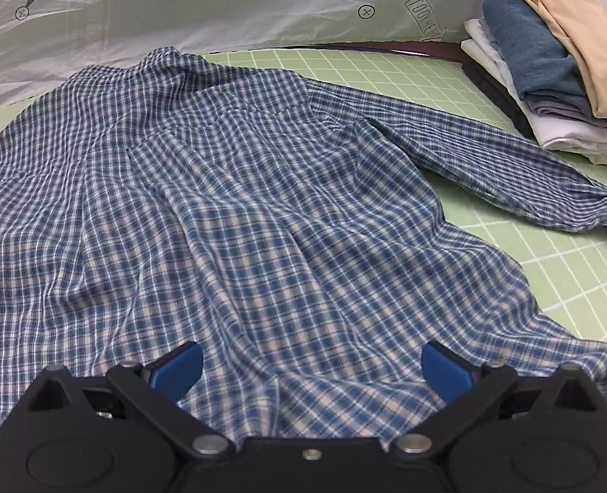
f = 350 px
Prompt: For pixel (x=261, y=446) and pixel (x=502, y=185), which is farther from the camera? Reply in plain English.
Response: Pixel (x=502, y=185) is further.

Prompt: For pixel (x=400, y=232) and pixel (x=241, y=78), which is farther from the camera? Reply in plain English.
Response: Pixel (x=241, y=78) is further.

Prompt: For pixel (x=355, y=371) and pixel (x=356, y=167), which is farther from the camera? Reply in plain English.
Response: Pixel (x=356, y=167) is further.

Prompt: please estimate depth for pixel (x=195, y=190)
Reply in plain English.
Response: Its depth is about 0.246 metres.

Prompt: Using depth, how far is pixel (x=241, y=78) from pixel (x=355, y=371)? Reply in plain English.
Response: Just about 0.344 metres.

